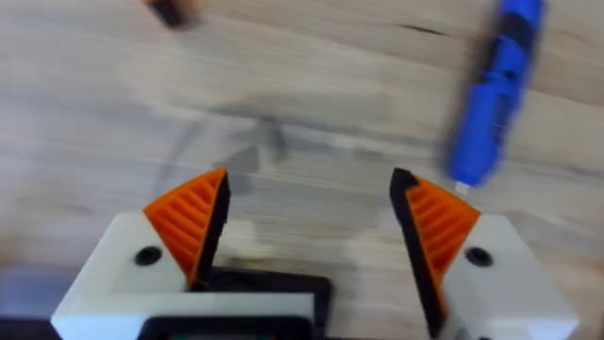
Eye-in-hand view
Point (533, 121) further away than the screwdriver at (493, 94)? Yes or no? yes
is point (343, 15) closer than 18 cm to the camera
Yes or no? no
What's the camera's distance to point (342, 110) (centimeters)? Around 35.4 cm.
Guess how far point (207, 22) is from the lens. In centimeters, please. It's roughly 31.3 cm from the lens.
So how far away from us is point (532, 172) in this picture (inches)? 16.3 in from the camera.
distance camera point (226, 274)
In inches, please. That's 13.7 in.
